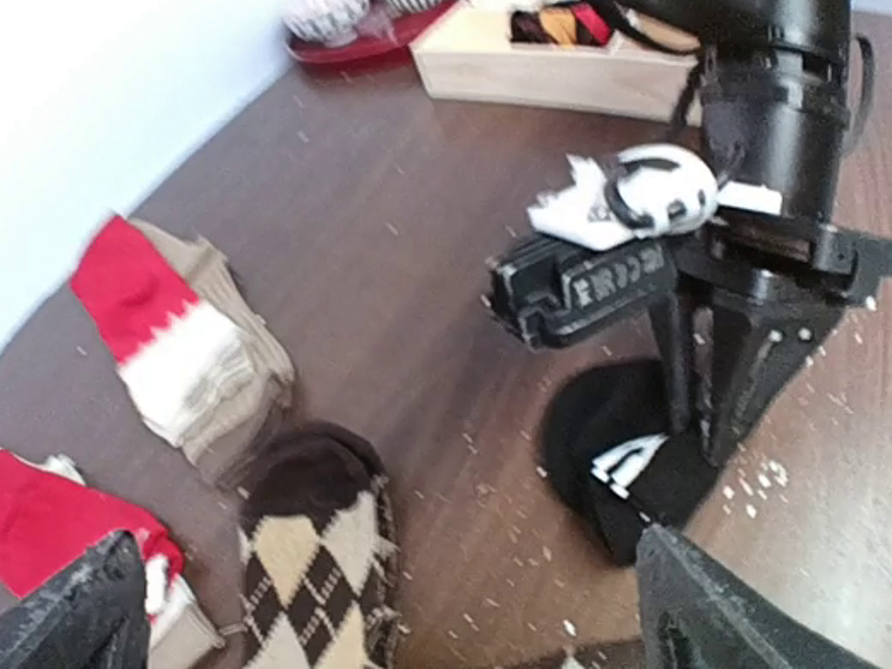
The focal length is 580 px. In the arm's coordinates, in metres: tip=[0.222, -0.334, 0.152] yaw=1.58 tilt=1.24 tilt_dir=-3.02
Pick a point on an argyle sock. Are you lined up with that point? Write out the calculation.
Argyle sock: pixel (319, 549)
Spot straight below the gripper: (513, 653)
Error right in the picture ~ -0.082 m
Error up in the picture ~ 0.052 m
Picture right, in the arm's axes = (cos(yaw), sin(yaw)) = (cos(1.58), sin(1.58)) = (-0.009, 1.000)
Picture up, in the arm's axes = (-sin(yaw), cos(yaw)) = (-1.000, -0.009)
Move = error right * picture right + error up * picture up = -0.082 * (-0.009, 1.000) + 0.052 * (-1.000, -0.009) = (-0.051, -0.082) m
New position = tip + move = (0.222, -0.334) + (-0.051, -0.082) = (0.171, -0.416) m
Length of the move = sqrt((-0.051)**2 + (-0.082)**2) = 0.097 m
Lined up (within 0.02 m)? 0.097 >= 0.02, so no
